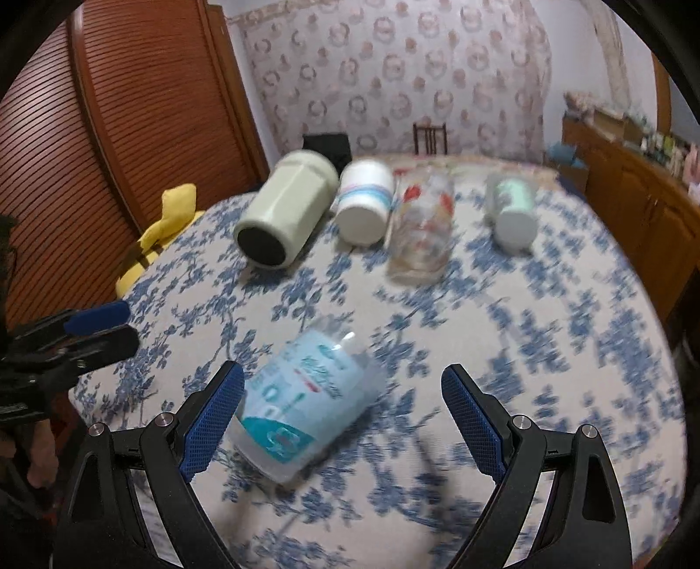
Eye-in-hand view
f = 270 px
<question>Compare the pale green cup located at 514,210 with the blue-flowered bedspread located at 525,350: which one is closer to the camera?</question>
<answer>blue-flowered bedspread</answer>
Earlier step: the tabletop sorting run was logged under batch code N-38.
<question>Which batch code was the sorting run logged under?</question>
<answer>The sorting run was logged under batch code N-38.</answer>
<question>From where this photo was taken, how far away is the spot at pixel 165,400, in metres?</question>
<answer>0.179</answer>
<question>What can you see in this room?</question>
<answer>There are several cups and containers on a cloth-covered table, a patterned curtain, wooden cabinets, something yellow at the left, and black gripper parts.</answer>
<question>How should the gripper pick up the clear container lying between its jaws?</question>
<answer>Grip its sides gently, without squeezing hard.</answer>
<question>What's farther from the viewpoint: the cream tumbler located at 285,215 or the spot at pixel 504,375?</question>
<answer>cream tumbler located at 285,215</answer>
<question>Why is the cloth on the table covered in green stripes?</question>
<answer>It isn't striped; the cloth is pale with a blue floral pattern.</answer>
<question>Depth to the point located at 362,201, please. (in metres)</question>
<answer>0.247</answer>
